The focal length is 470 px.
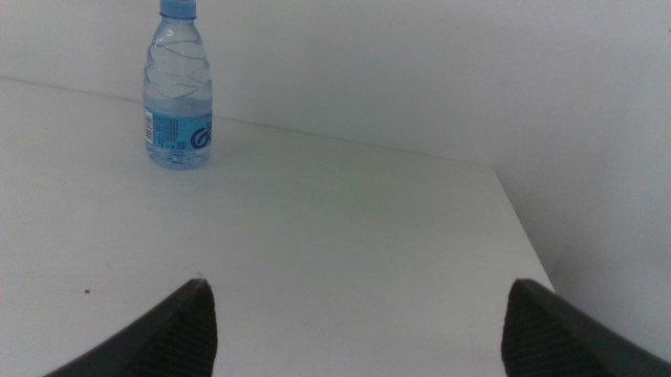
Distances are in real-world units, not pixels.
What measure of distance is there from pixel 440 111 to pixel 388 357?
1.261 feet

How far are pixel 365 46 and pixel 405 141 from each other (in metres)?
0.142

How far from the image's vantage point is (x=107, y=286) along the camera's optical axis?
0.338 m

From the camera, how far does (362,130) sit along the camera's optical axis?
0.650m

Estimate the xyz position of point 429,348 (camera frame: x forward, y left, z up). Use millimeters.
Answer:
(350, -69, -118)

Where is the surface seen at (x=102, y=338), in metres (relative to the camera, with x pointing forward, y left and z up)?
(0.300, 0.147, -0.095)

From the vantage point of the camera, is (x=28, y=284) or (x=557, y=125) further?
(x=557, y=125)

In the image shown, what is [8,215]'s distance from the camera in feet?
1.241

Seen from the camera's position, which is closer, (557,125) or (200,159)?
(200,159)

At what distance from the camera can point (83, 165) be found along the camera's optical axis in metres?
0.461

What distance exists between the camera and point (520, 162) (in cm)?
66.3

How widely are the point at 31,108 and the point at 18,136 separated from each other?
72 mm

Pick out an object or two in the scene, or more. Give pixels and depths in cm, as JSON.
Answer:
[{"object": "bottle", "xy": [178, 94], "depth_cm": 46.4}]

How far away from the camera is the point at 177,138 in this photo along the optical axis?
0.484 meters

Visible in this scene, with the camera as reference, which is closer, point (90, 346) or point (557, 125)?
point (90, 346)

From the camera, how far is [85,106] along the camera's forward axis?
56.6cm

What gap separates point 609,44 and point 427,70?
0.220 m

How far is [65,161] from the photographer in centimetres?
45.9
